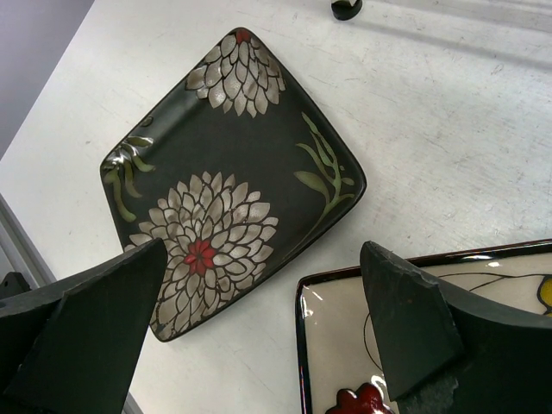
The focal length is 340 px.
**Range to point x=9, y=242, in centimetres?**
41.8cm.

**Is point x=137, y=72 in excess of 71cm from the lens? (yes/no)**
No.

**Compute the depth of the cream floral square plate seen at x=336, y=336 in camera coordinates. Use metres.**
0.203m.

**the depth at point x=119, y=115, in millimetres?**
371mm.

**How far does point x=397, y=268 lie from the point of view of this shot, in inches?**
4.3in.

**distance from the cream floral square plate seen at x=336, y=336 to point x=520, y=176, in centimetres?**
14.2cm.

